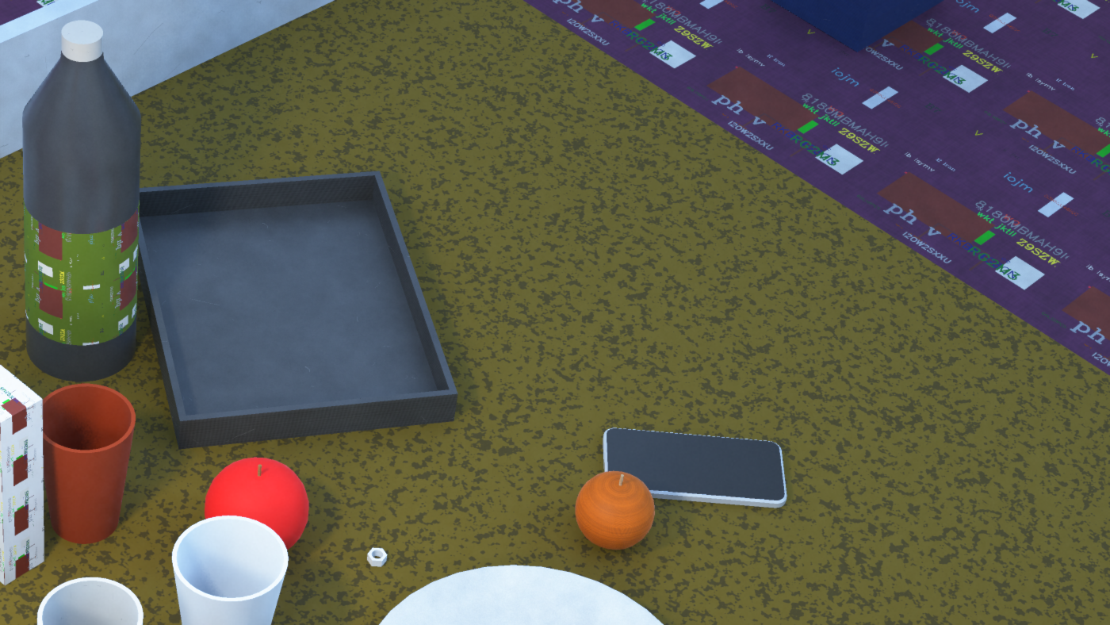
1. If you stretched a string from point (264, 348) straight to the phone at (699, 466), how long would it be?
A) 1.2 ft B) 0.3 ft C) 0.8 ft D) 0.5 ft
A
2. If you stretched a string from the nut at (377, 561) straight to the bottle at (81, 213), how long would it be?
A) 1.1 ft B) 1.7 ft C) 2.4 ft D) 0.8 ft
A
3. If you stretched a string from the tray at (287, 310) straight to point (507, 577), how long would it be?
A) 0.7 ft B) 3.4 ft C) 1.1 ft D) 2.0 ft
C
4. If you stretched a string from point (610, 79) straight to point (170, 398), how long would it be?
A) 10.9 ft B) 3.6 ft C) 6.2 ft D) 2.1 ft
D
